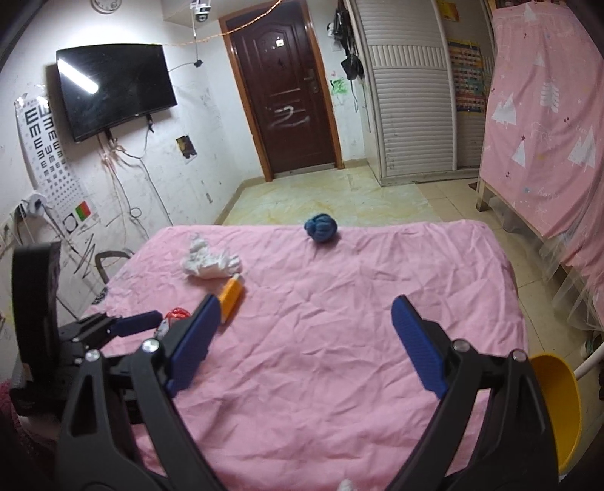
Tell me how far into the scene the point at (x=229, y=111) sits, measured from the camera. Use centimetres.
214.6
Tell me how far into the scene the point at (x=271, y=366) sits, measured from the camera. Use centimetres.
16.6
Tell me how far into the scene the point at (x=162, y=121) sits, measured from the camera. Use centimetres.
127.4
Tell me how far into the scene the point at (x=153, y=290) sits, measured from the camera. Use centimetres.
27.3
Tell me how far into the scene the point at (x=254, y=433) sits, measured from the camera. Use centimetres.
11.6
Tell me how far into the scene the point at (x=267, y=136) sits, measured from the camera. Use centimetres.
236.6
